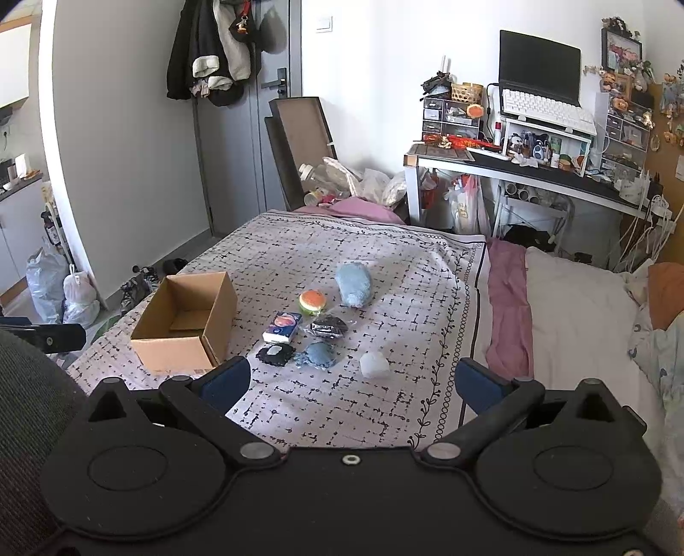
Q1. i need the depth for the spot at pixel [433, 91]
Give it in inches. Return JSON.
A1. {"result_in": 42.0}

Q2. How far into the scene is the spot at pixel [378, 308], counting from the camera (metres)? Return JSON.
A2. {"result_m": 0.647}

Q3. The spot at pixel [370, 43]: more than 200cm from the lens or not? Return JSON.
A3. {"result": false}

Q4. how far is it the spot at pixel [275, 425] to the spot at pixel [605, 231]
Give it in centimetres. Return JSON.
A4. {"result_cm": 150.4}

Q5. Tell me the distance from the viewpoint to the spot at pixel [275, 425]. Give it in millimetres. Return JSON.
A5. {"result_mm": 417}

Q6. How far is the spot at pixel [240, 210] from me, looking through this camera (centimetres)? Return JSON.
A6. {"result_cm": 187.0}

